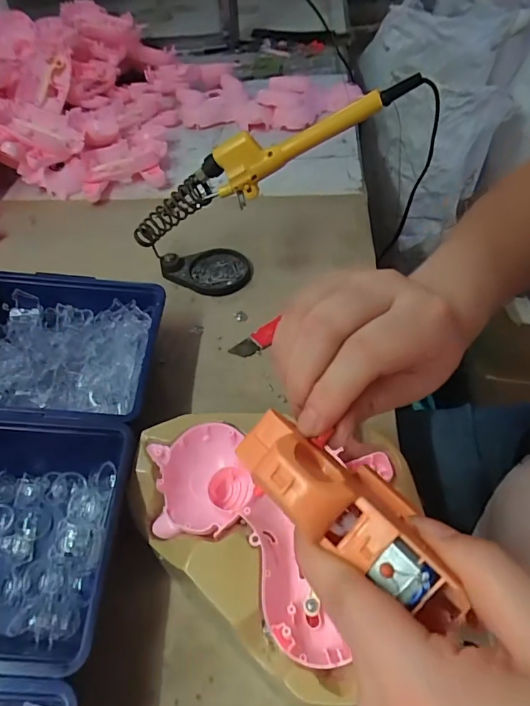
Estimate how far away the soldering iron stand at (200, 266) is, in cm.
44.8
